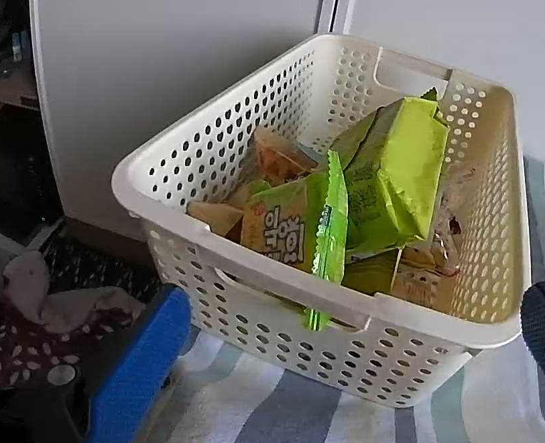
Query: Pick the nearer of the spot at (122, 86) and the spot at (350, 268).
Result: The spot at (350, 268)
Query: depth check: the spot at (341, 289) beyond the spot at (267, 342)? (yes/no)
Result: No
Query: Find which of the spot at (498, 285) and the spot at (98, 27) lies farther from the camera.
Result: The spot at (98, 27)
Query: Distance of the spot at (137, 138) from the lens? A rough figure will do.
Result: 59 centimeters
